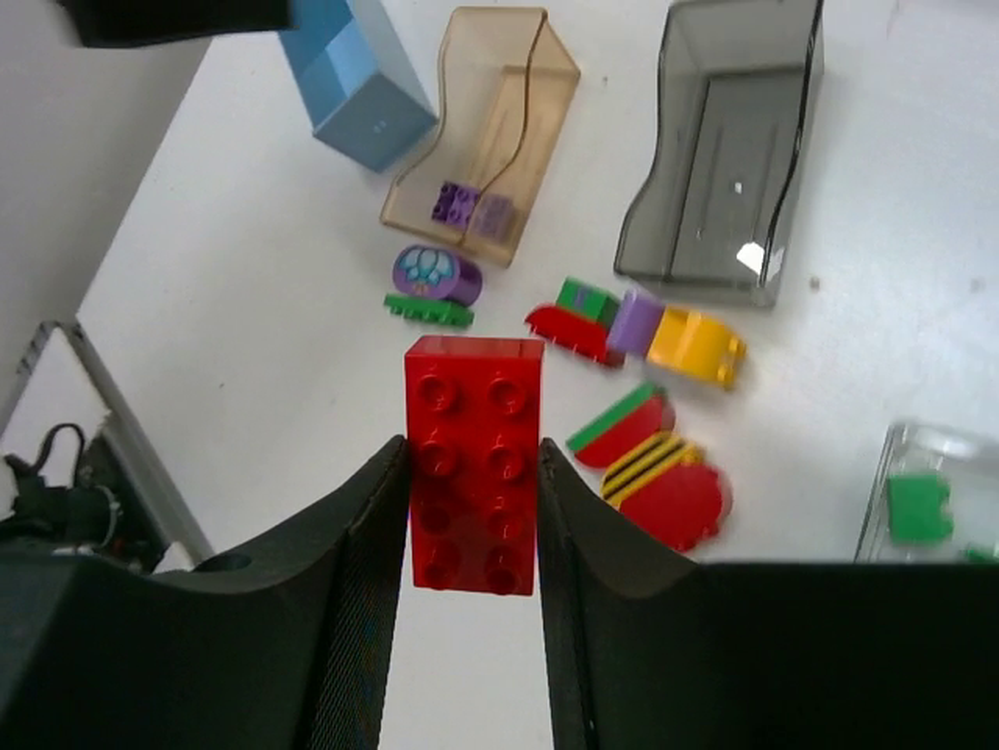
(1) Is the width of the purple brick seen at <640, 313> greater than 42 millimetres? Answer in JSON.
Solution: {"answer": false}
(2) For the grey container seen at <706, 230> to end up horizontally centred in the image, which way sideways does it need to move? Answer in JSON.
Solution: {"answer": "left"}
